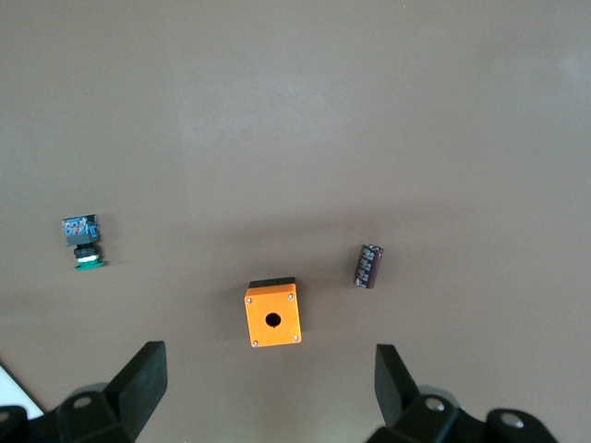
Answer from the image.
the point at (71, 369) depth estimate = 58.1 centimetres.
real distance the point at (312, 53) to the point at (386, 17) = 11.2 centimetres.
estimated depth of the point at (247, 397) = 59.8 centimetres.
farther from camera (the point at (349, 101) vs the point at (429, 344)) = The point at (429, 344).
